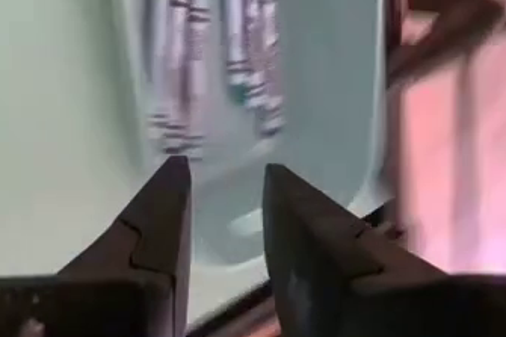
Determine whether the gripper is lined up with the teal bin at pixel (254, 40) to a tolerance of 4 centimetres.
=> Yes
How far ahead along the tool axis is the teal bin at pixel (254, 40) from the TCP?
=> About 5.8 inches
